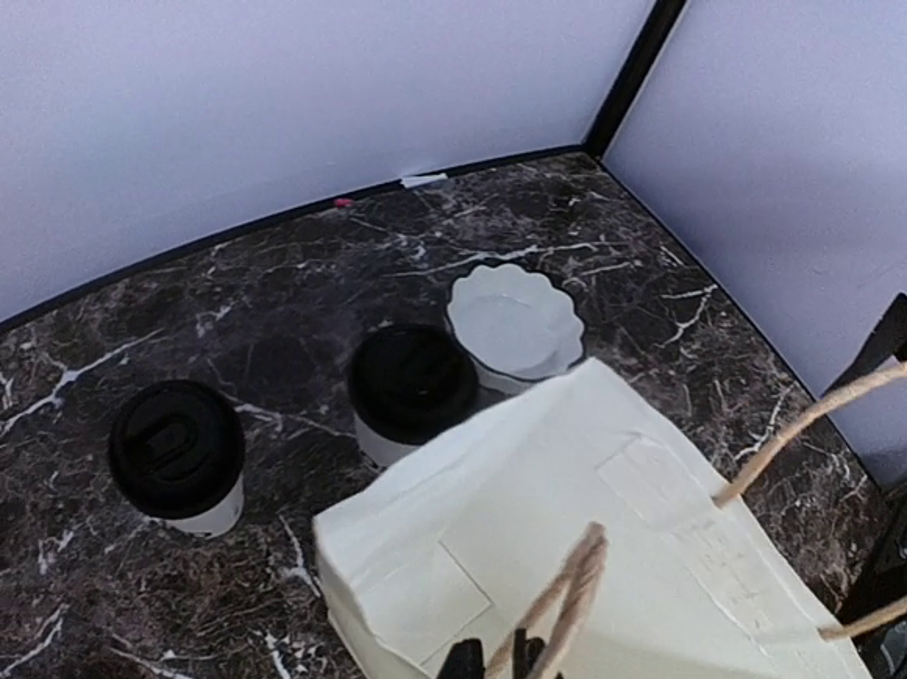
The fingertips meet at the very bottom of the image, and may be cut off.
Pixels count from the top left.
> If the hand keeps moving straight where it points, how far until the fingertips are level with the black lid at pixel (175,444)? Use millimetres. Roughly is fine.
169 mm more.
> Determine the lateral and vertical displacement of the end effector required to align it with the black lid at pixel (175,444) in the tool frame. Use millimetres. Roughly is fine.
To line the gripper up with the black lid at pixel (175,444) in its own frame, it should move 183 mm to the left and 59 mm down.
